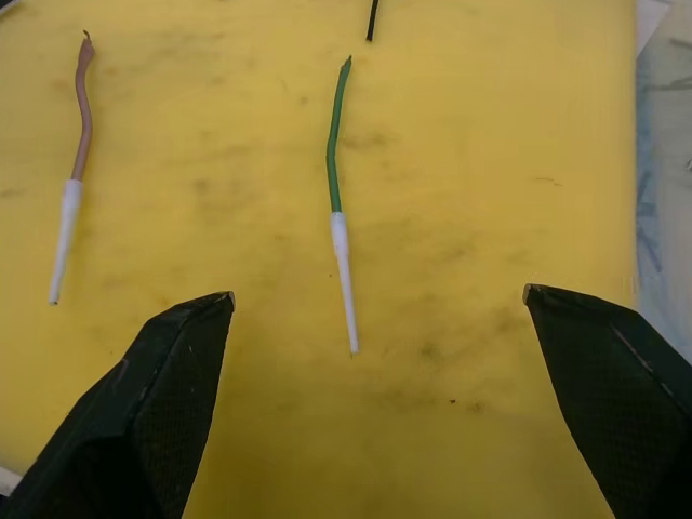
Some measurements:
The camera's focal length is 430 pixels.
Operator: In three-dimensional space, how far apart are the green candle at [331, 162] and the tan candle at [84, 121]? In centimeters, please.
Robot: 8.9 cm
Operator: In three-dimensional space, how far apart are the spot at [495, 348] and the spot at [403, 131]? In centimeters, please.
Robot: 8.5 cm
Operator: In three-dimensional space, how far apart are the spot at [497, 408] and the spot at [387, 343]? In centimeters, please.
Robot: 3.4 cm
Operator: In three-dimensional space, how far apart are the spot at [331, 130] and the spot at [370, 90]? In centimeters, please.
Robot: 2.9 cm
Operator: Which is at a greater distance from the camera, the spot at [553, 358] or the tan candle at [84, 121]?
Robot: the tan candle at [84, 121]
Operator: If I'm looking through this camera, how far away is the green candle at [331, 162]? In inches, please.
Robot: 5.7 in
